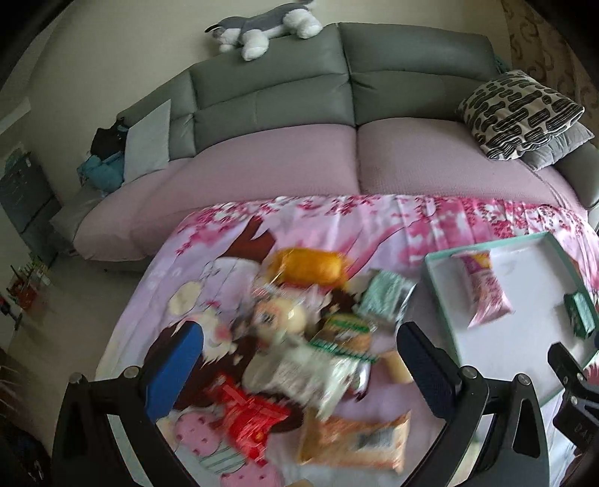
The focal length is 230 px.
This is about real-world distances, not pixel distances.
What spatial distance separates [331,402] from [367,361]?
0.050 metres

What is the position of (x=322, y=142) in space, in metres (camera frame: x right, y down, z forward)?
(0.075, -0.365, 0.660)

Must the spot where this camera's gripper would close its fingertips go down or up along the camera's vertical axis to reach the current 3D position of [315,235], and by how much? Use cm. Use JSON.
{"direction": "up", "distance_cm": 7.0}

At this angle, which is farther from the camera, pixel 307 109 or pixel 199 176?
pixel 307 109

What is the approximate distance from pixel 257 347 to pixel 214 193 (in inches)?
17.81

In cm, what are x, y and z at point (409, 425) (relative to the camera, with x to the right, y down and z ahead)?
(10.9, 16.3, 16.1)

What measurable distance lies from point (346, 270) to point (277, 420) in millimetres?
208

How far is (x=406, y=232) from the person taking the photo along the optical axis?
0.321m

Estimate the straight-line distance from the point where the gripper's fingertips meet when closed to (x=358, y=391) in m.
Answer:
0.121

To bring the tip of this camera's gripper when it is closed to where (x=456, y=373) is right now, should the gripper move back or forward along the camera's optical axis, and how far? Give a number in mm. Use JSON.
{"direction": "back", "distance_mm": 69}

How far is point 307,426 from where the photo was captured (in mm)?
170

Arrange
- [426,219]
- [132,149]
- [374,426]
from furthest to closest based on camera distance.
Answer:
[132,149]
[426,219]
[374,426]

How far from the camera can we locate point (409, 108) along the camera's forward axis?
687 millimetres

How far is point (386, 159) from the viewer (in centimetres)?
50.1

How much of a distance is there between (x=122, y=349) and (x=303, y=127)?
35.36 inches

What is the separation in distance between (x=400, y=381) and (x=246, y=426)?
0.152 meters

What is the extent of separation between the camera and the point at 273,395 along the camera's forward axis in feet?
0.707

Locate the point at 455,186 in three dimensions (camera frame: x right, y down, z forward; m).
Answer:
(0.326, -0.148, 0.379)

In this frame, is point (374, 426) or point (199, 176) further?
point (199, 176)

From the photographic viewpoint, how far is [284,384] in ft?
0.611

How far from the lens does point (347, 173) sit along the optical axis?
0.531 metres

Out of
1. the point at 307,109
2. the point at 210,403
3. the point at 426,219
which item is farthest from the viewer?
the point at 307,109

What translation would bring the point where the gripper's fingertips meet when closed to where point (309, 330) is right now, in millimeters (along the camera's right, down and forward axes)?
(12, 44, 113)

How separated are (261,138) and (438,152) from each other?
0.624m

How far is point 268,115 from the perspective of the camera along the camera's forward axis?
0.827 m

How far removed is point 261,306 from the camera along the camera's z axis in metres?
0.244

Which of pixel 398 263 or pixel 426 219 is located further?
pixel 426 219
